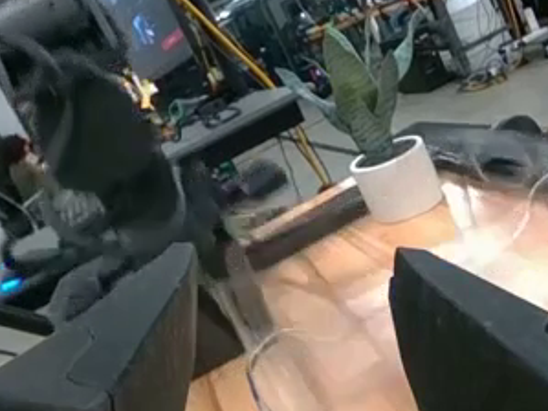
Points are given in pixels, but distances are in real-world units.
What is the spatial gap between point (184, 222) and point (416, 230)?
1.179ft

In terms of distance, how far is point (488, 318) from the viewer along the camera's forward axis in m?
0.078

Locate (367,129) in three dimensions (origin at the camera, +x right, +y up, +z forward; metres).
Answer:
(0.110, 0.091, 0.704)

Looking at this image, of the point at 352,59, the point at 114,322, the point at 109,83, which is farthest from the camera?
the point at 352,59

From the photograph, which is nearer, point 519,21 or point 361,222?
point 361,222

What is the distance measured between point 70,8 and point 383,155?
446mm

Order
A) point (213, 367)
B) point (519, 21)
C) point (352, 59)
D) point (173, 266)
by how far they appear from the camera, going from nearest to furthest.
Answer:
point (173, 266)
point (213, 367)
point (352, 59)
point (519, 21)

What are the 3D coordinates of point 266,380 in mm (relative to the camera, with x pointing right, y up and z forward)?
(-7, -147, 511)

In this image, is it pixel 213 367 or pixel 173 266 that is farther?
pixel 213 367

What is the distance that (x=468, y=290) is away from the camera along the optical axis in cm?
8.7

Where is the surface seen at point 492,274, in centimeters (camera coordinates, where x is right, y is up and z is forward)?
(18.1, -5.6, 50.7)

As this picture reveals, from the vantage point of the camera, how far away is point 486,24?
3.909 meters

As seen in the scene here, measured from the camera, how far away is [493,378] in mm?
75

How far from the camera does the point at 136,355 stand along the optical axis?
2.58 inches

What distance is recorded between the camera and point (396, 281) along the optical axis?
0.106 meters

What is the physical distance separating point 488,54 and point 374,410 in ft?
12.897

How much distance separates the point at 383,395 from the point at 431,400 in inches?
13.82

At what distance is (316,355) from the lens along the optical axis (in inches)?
20.23

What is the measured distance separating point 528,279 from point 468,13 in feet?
12.560

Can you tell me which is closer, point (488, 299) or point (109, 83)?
point (488, 299)

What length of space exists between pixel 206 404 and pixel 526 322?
1.569ft

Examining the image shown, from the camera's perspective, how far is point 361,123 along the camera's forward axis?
702 mm

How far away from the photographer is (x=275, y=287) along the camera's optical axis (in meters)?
0.695
